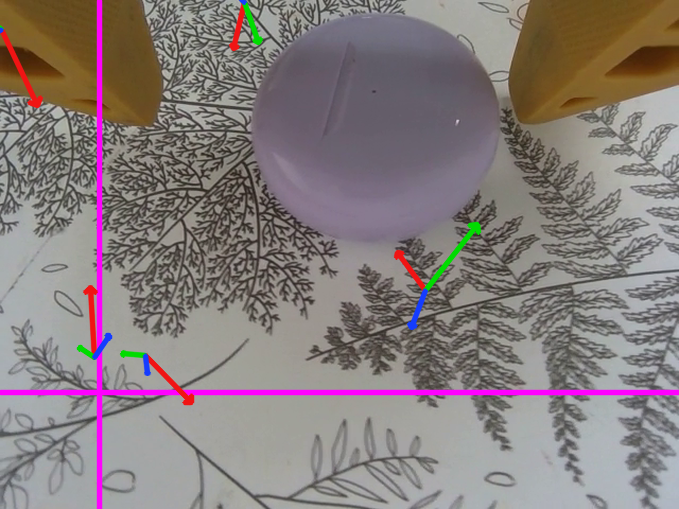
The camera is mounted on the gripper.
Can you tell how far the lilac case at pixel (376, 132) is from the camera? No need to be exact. 3 inches
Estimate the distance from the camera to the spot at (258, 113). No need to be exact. 3 inches
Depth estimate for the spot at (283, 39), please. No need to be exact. 4 inches
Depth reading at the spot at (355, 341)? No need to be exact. 3 inches
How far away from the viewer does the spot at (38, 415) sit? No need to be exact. 3 inches
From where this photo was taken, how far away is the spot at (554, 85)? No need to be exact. 3 inches
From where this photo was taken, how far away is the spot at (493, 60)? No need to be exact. 4 inches
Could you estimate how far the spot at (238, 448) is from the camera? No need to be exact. 3 inches
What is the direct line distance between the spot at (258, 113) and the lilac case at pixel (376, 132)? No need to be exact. 1 inch
